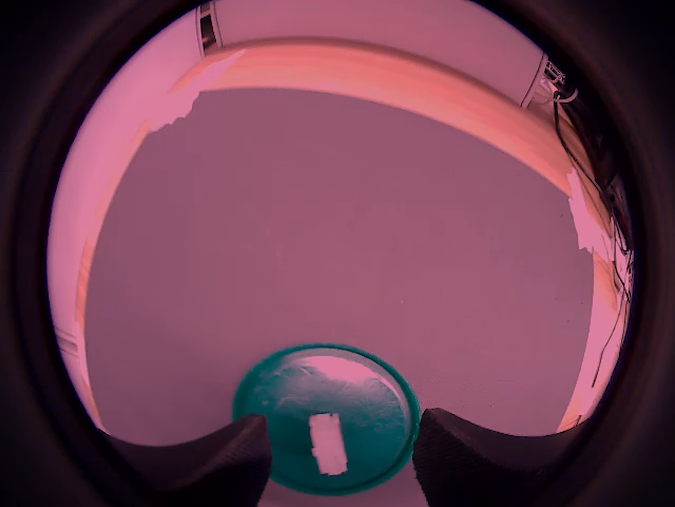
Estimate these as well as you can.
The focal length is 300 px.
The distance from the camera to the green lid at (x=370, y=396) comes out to 116 mm.
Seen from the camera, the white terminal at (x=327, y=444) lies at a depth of 95 mm.
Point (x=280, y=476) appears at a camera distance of 101 mm.
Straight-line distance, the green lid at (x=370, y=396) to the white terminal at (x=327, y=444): 31 mm.
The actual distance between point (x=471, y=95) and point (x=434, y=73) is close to 37 mm.
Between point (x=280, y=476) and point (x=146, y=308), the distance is 117 mm.
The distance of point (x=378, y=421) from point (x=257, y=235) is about 104 mm.
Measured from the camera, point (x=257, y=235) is 139 mm away.
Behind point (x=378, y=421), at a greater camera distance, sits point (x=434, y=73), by 67 mm.
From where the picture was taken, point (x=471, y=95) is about 174 mm away.
